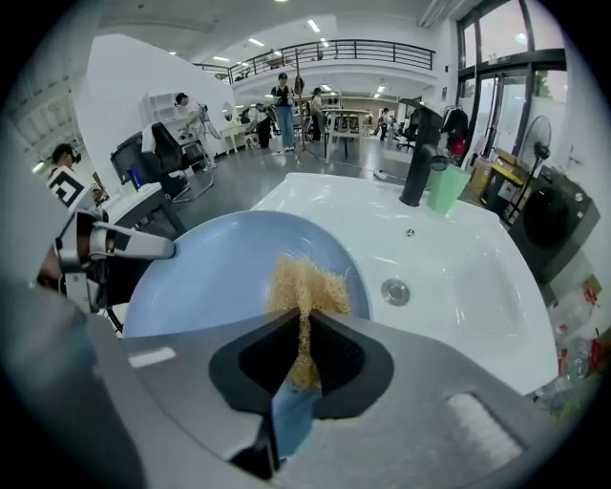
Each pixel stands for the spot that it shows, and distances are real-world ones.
the spot at x=215, y=213 → the spot at x=182, y=176 length - 126 centimetres.
proximity winner the spot at x=367, y=181 vs the spot at x=182, y=176 - The spot at x=367, y=181.
the spot at x=293, y=312 depth from viewpoint - 10 centimetres.
range delta the spot at x=215, y=213 minus the spot at x=353, y=288 - 115 centimetres.
nearer item, the spot at x=222, y=174 vs the spot at x=214, y=264 - The spot at x=214, y=264.
